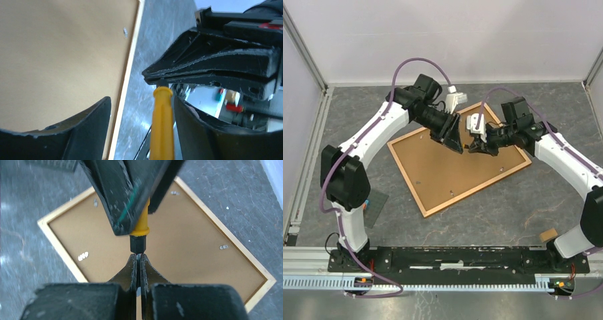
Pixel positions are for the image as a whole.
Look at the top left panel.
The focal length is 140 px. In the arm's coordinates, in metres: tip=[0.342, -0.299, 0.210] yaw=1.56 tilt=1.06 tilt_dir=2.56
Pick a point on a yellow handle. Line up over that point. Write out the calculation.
Yellow handle: pixel (162, 127)
Spot straight below the gripper: (141, 98)
Offset right in the image ≈ -0.016 m (measured parallel to the ground, though from here the point appears right of the landing spot)
Offset up in the image ≈ -0.015 m
Image right, in the arm's axes = (cos(yaw), sin(yaw)) = (cos(1.56), sin(1.56)) = (0.011, 1.000)
Image up, in the arm's axes = (-sin(yaw), cos(yaw)) = (-1.000, 0.011)
Move = offset right × image right + offset up × image up = -0.016 × (0.011, 1.000) + (-0.015) × (-1.000, 0.011) = (0.015, -0.016) m
Target = tip + move = (0.342, -0.299) + (0.015, -0.016) = (0.357, -0.315) m
Distance to move = √(0.015² + (-0.016)²) = 0.022 m
Lined up to begin with (within 0.02 m)? 0.022 ≥ 0.02, so no
